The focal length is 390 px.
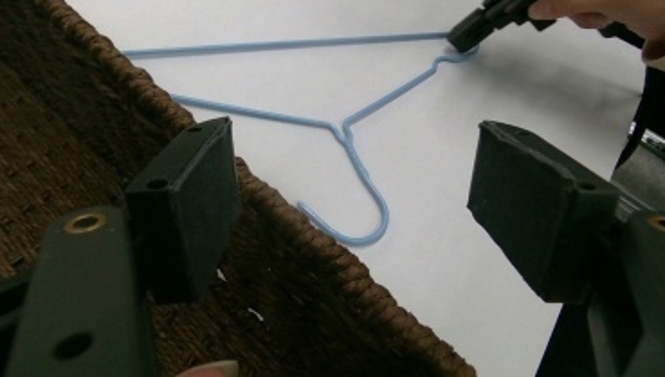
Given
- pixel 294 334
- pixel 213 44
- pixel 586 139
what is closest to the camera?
pixel 294 334

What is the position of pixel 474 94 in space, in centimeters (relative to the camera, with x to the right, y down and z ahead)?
(13.5, -8.9, 36.9)

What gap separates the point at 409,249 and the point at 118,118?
0.606 feet

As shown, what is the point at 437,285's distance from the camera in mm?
249

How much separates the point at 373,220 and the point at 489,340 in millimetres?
101

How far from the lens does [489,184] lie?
10.6cm

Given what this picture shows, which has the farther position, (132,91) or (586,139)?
(586,139)

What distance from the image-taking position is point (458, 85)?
372 mm

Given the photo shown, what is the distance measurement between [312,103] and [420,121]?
9.3 centimetres

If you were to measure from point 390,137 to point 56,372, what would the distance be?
28.4 cm

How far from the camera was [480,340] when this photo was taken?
23.5cm

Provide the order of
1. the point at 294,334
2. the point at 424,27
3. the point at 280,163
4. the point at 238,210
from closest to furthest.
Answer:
the point at 238,210 < the point at 294,334 < the point at 280,163 < the point at 424,27

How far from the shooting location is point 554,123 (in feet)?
1.220

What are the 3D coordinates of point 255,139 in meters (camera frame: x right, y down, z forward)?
(-0.056, -0.035, 0.282)

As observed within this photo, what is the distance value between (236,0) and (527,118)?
297 mm

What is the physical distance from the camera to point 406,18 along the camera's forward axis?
0.416m

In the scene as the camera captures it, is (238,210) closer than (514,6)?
Yes

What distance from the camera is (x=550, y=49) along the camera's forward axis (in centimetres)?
44.7

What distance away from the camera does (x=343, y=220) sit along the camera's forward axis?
0.261 meters

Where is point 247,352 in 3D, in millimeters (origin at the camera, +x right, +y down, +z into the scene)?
(-43, 84, 201)

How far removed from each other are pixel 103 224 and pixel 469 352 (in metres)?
0.217

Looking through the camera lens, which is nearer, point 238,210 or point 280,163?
point 238,210

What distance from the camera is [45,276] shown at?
0.204 ft
